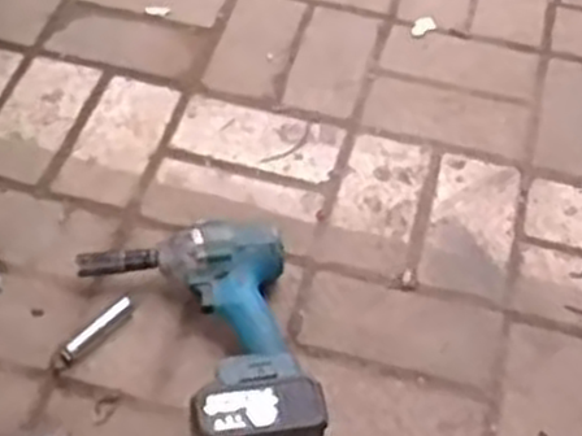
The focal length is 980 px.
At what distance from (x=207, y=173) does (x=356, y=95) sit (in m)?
0.208

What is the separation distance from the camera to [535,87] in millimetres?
1147

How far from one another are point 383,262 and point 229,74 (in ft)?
1.013

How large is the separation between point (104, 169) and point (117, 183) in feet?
0.087

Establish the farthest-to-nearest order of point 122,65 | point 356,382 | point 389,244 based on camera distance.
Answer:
1. point 122,65
2. point 389,244
3. point 356,382

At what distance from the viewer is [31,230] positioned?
39.33 inches

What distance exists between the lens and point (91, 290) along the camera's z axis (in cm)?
95.4

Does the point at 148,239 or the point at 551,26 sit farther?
the point at 551,26

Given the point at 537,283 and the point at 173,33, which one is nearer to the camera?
the point at 537,283

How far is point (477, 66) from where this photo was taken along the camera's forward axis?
1.171m

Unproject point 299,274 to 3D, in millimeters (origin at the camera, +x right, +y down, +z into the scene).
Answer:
(8, 56, 987)

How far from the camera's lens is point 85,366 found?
91.1 centimetres

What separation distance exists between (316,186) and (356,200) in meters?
0.046

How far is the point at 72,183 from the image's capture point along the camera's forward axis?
3.417ft

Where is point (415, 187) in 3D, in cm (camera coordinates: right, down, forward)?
(13.4, -3.3, 106.5)

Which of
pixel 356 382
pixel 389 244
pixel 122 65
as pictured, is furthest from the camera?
pixel 122 65

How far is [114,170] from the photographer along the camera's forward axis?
105.2 centimetres

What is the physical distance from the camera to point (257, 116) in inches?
43.86

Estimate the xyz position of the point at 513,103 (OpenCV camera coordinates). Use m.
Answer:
(0.257, -0.133, 1.133)

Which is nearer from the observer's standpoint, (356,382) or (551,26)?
(356,382)

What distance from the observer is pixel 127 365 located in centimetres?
91.5

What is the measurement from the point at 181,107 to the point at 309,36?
0.201 meters

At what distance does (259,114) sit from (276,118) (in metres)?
0.020
